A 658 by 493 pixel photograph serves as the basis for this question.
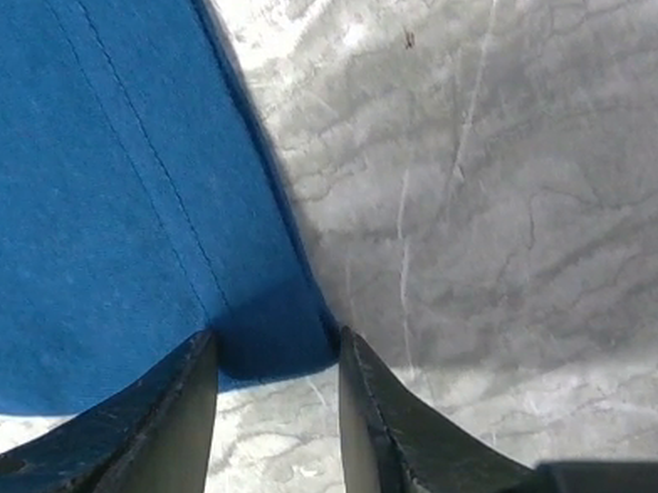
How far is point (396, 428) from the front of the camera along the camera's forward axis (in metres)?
0.090

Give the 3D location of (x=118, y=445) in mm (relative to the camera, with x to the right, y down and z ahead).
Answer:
(-27, 25, 82)

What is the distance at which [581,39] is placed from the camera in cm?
11.4

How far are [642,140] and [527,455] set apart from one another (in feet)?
0.262

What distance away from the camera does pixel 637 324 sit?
0.139 metres

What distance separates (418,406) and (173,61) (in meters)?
0.075

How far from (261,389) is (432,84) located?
82 millimetres

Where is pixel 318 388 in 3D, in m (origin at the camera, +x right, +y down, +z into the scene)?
(-0.003, 0.034, 0.156)

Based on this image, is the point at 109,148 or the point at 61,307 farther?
the point at 61,307

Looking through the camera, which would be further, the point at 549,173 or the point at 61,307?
the point at 61,307

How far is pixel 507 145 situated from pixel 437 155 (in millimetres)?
13

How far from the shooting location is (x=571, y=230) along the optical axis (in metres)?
0.130

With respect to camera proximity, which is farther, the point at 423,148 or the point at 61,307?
the point at 61,307

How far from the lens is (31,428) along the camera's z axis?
0.574ft

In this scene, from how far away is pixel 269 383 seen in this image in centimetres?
15.7

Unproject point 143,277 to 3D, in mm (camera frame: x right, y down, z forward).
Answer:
(-41, 7, 146)

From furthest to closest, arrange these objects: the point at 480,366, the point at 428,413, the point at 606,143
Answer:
the point at 480,366, the point at 606,143, the point at 428,413

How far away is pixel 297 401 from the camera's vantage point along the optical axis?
0.522 feet

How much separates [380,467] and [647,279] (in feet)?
0.274

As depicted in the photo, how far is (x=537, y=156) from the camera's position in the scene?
0.407 feet

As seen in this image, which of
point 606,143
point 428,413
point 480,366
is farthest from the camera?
point 480,366

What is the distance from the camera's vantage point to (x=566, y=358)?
145 millimetres
